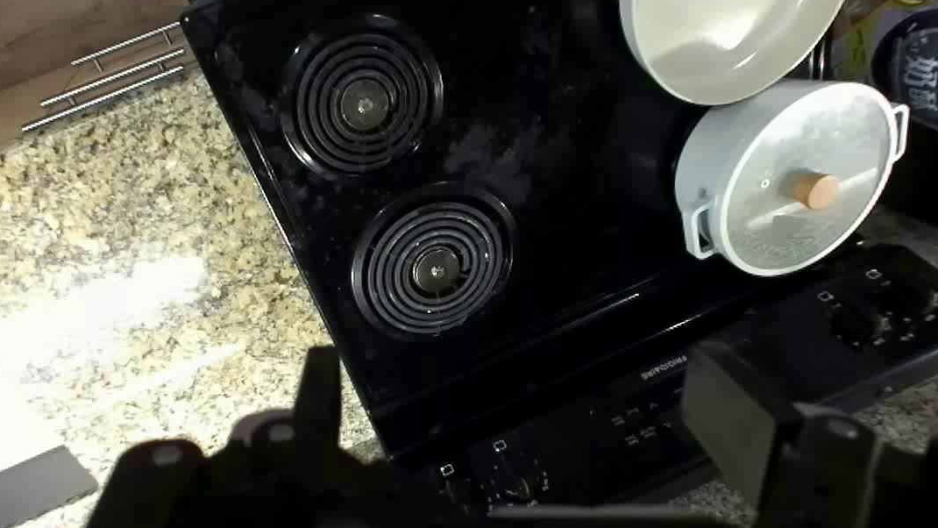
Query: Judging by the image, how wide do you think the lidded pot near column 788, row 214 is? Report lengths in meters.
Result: Looks like 0.257 meters.
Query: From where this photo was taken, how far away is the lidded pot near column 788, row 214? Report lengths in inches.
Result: Around 32.8 inches.
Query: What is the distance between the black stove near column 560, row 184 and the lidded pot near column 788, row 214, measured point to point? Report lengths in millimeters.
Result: About 296 millimeters apart.
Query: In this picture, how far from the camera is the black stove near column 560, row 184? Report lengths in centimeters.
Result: Roughly 84.2 centimeters.
